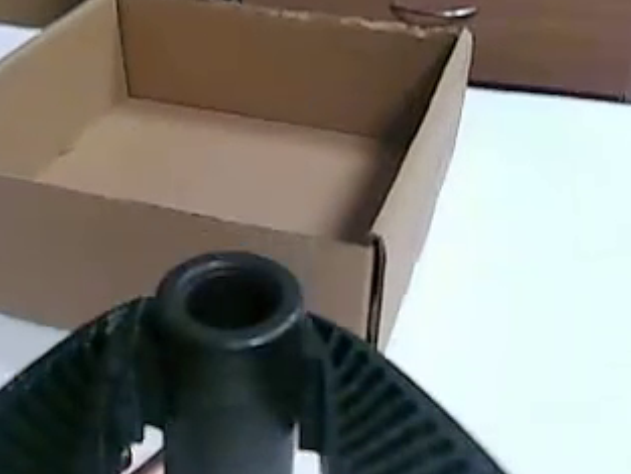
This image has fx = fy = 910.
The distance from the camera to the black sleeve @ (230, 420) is 0.12 metres.
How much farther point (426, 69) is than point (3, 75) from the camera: 0.05 metres.
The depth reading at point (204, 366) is 0.12 metres.
